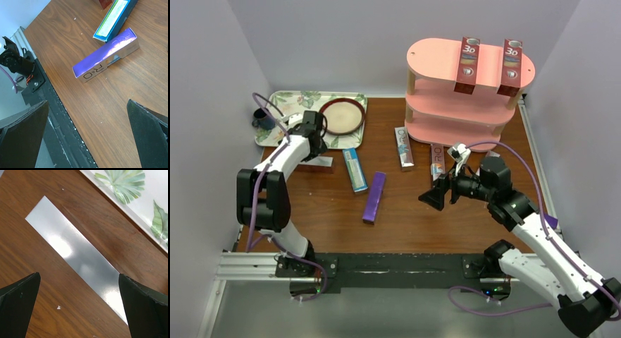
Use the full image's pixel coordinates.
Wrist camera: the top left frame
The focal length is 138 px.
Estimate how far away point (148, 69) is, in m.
0.344
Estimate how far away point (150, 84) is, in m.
0.332
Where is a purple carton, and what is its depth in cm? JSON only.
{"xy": [105, 56], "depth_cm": 35.5}
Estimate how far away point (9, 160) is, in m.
0.078
